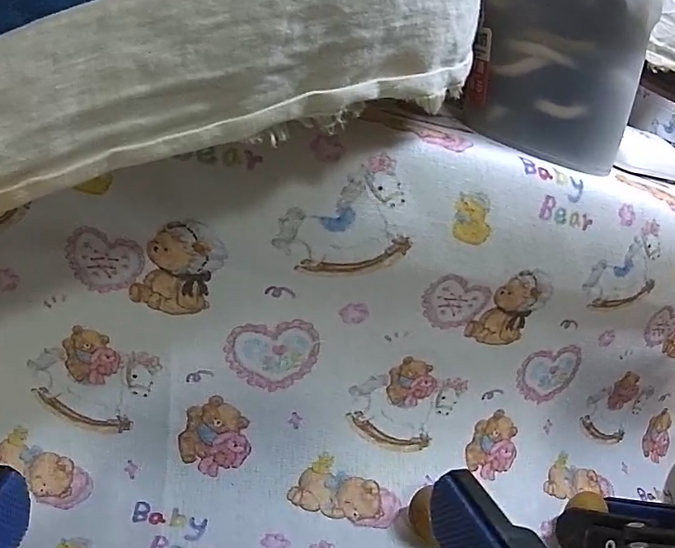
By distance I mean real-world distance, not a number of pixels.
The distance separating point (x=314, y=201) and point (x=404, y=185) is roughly 3.2 cm.
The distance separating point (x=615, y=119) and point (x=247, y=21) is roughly 16.9 cm.
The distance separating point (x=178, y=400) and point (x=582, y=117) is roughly 20.7 cm.
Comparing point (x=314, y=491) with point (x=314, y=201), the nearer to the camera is point (x=314, y=201).
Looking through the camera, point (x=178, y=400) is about 19.2 cm away.
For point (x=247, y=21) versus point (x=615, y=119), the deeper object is point (x=615, y=119).
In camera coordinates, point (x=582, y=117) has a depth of 19.0 cm.
